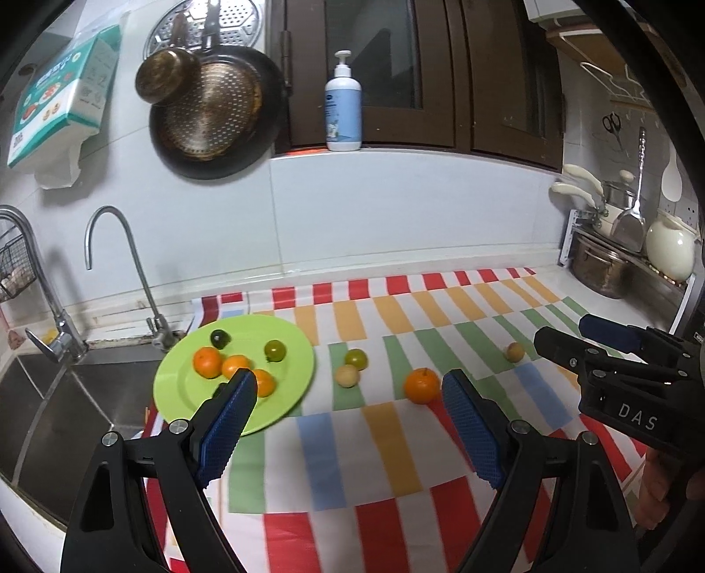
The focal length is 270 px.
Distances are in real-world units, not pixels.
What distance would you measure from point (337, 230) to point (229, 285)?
21.5 cm

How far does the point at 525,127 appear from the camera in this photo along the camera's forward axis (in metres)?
0.464

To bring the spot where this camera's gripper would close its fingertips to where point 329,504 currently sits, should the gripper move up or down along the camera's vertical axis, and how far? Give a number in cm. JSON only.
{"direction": "down", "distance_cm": 14.0}

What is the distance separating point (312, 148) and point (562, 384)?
21.40 inches

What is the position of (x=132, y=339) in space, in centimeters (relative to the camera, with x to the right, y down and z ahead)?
(-41.5, 7.6, 39.1)

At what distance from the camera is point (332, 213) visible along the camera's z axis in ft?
1.442

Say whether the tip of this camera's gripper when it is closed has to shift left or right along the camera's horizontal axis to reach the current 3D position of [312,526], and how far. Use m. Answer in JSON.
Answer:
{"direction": "left", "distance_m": 0.030}

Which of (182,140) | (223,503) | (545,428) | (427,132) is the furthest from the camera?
(427,132)

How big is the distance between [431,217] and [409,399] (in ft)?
1.125

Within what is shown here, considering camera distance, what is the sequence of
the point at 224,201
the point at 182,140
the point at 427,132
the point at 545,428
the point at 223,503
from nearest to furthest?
the point at 223,503 < the point at 545,428 < the point at 182,140 < the point at 224,201 < the point at 427,132

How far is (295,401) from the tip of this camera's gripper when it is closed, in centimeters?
16.1

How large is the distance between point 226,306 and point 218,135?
0.946ft

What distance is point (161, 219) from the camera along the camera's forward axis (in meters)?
0.372

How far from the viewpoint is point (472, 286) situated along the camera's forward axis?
1.635 ft

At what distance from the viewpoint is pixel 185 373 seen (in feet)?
1.004

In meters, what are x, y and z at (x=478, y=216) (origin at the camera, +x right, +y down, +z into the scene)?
(0.265, -0.170, 0.494)

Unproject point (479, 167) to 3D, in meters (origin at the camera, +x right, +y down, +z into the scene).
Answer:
(0.254, -0.257, 0.440)

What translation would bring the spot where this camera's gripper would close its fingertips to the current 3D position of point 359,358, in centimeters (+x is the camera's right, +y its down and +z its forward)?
(1.3, 3.5, 19.0)

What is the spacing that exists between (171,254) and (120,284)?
15.5cm

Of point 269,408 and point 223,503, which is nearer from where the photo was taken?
point 223,503

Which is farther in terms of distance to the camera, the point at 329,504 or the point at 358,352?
the point at 358,352

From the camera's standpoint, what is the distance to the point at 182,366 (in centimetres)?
31.4

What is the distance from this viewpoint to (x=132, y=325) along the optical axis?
0.416 metres

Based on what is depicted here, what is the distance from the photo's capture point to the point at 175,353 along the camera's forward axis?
0.326 meters

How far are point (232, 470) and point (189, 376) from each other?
15.5 cm

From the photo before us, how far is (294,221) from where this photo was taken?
1.418 ft

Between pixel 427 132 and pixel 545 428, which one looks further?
pixel 427 132
